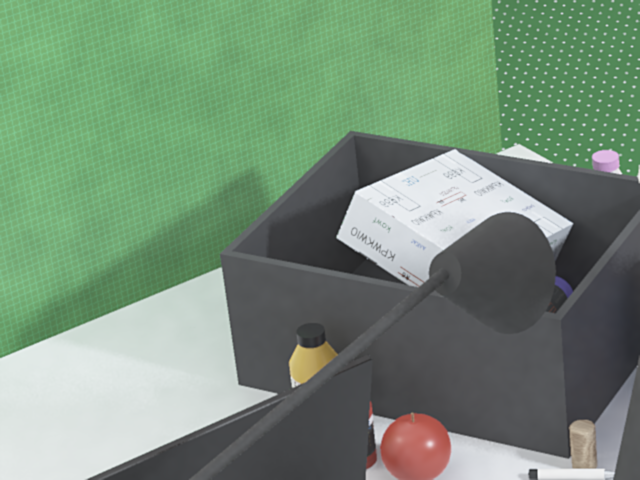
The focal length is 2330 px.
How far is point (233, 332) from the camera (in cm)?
255.5
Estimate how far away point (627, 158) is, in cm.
459.2
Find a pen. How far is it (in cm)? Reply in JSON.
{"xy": [570, 474], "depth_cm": 236.9}
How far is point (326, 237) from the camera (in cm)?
269.8
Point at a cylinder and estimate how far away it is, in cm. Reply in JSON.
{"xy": [583, 445], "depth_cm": 236.4}
